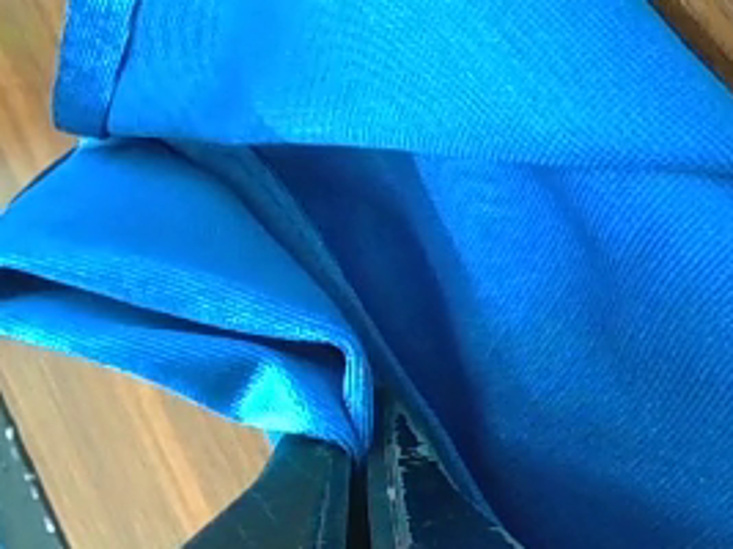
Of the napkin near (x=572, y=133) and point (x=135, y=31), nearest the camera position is the napkin near (x=572, y=133).
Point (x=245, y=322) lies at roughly 12.3 centimeters from the camera.
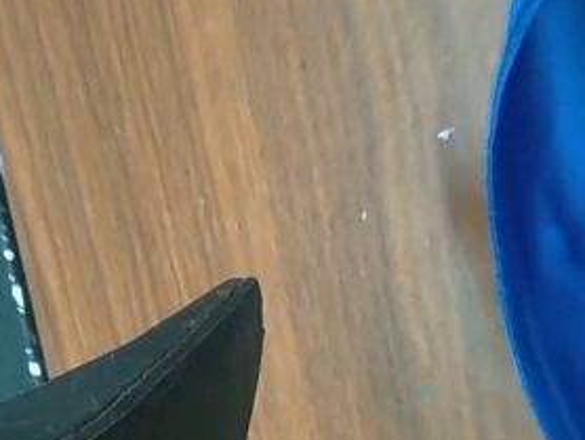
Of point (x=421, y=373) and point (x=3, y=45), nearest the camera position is point (x=421, y=373).
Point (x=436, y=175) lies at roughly 19.2 centimeters from the camera.
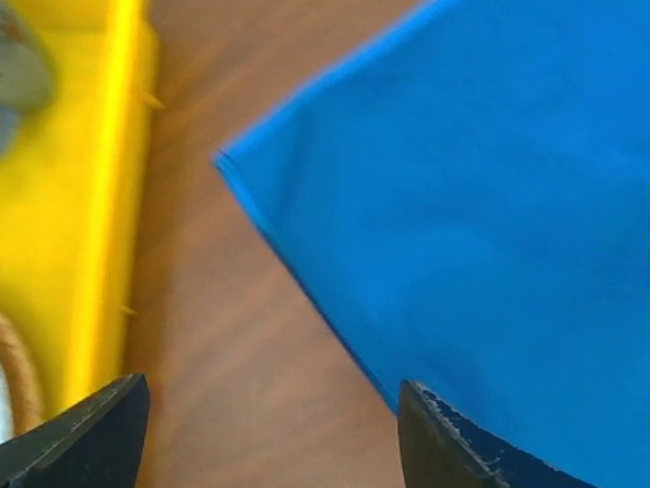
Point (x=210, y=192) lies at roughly 35.6 centimeters from the camera.
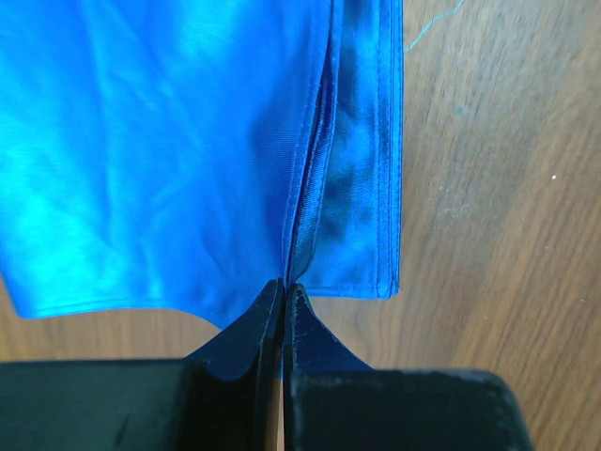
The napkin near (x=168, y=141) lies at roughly 19.1 centimeters from the camera.
